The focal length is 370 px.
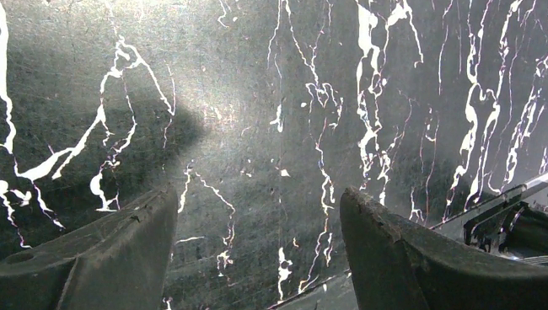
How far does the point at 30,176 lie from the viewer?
14.6cm

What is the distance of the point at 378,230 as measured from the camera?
101 mm

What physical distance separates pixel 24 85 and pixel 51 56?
1.5 centimetres

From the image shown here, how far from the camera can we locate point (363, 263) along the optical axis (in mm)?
117

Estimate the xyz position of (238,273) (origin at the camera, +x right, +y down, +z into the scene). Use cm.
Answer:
(-2.2, 7.3, 22.5)

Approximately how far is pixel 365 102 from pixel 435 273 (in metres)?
0.192

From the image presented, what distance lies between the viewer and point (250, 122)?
7.90 inches

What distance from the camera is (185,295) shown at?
0.679ft

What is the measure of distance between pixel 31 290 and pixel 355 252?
9.7cm

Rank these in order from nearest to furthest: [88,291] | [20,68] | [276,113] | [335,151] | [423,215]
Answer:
1. [88,291]
2. [20,68]
3. [276,113]
4. [335,151]
5. [423,215]

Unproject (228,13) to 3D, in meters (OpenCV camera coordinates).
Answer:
(-0.023, -0.069, 0.176)

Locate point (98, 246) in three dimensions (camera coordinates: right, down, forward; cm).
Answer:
(-4.0, 2.1, 8.2)

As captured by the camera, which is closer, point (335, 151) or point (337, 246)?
point (335, 151)

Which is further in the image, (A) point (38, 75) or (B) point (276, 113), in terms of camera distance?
(B) point (276, 113)

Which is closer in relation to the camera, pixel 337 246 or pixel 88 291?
pixel 88 291

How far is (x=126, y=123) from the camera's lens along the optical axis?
16.2 centimetres

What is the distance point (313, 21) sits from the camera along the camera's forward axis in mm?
206

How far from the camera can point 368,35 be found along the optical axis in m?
0.234

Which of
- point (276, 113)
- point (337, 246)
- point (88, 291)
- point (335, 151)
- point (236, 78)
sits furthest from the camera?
point (337, 246)

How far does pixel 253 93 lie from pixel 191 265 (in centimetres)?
10.2

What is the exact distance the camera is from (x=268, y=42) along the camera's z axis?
194mm

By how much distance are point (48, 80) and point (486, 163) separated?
0.394 meters

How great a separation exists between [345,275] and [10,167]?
0.788 feet
